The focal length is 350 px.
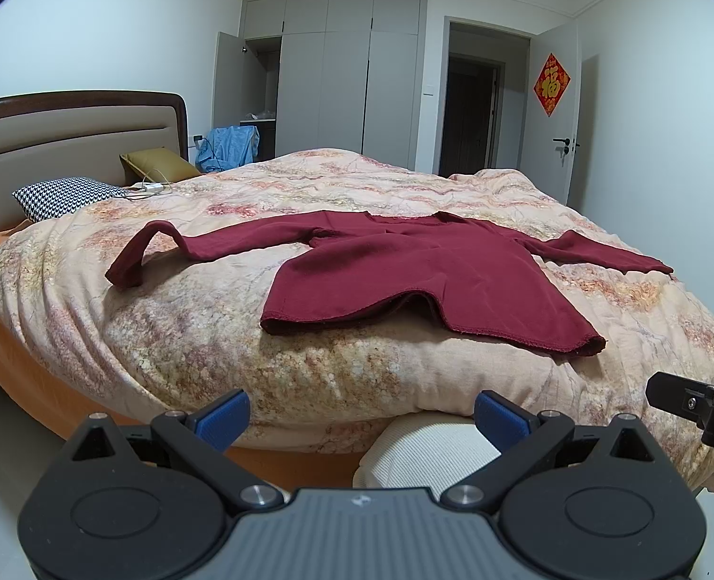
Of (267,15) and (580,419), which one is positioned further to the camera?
(267,15)

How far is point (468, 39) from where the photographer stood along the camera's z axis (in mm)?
3212

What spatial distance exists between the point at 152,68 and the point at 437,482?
9.048ft

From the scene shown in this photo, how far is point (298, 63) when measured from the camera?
2.770m

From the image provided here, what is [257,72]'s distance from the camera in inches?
125.47

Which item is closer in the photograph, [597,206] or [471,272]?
[471,272]

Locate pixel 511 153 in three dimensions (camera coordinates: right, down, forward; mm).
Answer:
(1951, -1768, 3948)

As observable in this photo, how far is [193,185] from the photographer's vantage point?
3.497ft

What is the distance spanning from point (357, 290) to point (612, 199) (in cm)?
258.0

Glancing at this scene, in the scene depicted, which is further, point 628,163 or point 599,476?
point 628,163

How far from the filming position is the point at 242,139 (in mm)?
2656

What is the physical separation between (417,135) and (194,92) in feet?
6.489

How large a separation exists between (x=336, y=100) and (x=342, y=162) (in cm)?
151.4

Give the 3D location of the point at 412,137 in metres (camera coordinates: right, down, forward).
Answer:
(0.491, -1.386, 2.946)

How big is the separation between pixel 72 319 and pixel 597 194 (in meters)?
3.046

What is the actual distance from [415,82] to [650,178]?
82.83 inches

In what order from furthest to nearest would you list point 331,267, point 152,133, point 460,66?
point 460,66
point 152,133
point 331,267

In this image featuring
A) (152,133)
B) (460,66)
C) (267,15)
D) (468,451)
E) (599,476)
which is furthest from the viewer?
(460,66)

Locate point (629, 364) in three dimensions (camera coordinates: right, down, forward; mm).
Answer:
(326, 84, 320)

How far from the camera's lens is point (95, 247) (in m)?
0.483

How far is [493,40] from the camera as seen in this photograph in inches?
119.56

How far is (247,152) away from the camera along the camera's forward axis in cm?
268.0

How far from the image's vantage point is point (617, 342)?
0.360m
